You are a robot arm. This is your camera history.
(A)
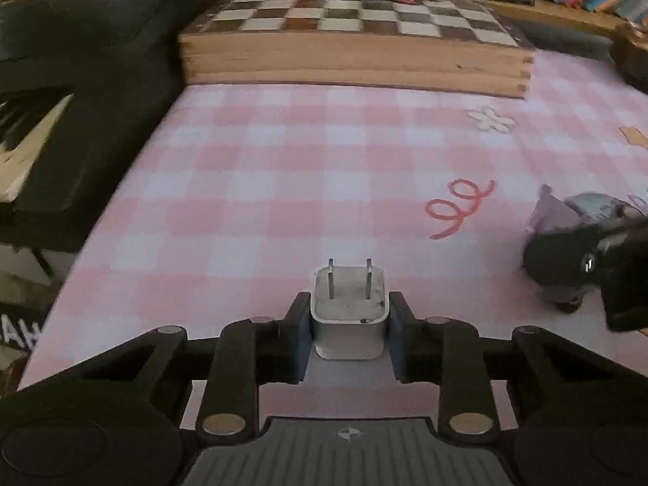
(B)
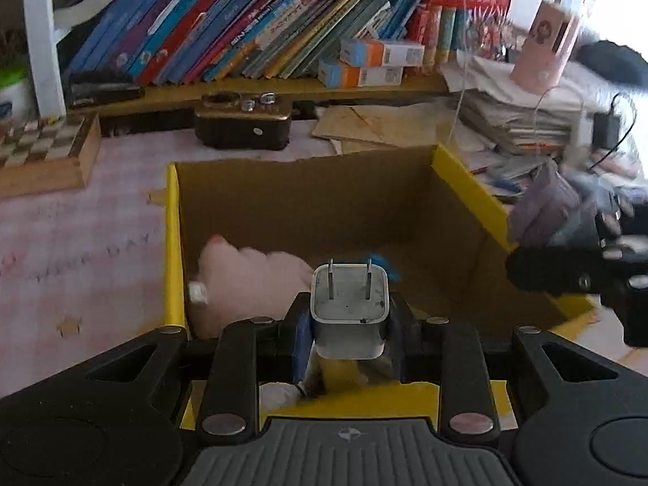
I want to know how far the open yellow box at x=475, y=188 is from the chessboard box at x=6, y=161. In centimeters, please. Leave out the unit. 54.0
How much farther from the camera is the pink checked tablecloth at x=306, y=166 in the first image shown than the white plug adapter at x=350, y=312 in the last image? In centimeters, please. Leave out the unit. 12.4
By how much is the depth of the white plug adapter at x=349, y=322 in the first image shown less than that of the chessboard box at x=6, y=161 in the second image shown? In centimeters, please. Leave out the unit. 28.3
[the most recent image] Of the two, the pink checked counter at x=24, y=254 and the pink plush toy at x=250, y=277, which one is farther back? pink checked counter
